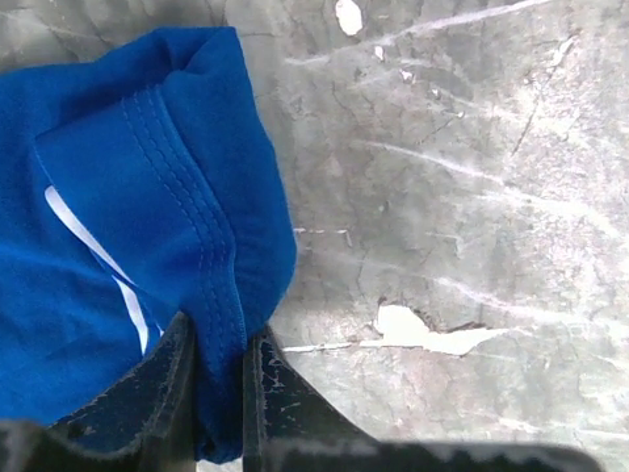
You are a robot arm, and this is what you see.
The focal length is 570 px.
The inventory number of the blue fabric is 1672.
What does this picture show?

A dark gripper pinches a folded piece of blue stitched fabric with white trim over a scuffed, worn grey surface.

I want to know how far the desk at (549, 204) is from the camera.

about 14.3cm

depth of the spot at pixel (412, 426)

about 16.9cm

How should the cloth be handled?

grip a folded edge and lift gently

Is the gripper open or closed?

closed on some fabric

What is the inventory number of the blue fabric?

1672

